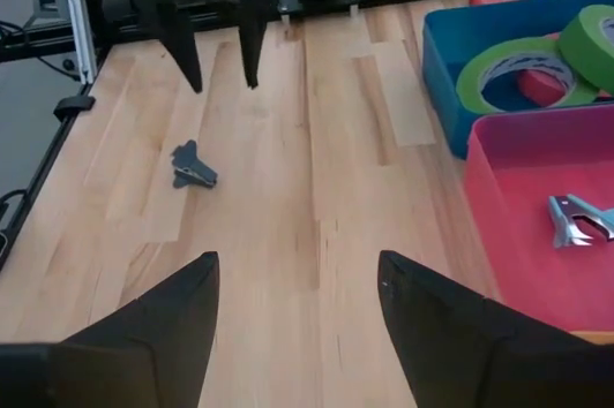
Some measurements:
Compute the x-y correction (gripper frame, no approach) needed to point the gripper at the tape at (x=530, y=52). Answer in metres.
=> 0.264 m right; 0.068 m up
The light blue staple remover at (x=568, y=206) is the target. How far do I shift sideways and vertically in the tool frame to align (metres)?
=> 0.245 m right; 0.057 m down
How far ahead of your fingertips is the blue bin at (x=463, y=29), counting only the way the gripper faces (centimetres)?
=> roughly 38.2 cm
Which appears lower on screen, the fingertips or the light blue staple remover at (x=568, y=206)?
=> the fingertips
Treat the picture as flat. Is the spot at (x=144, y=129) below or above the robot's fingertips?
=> above
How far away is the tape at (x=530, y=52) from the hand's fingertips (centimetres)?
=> roughly 42.2 cm
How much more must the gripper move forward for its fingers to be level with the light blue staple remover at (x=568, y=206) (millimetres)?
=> roughly 198 mm
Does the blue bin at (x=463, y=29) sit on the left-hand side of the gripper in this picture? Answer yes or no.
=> no
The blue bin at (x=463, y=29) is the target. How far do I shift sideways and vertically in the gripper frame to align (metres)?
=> 0.218 m right; 0.094 m up
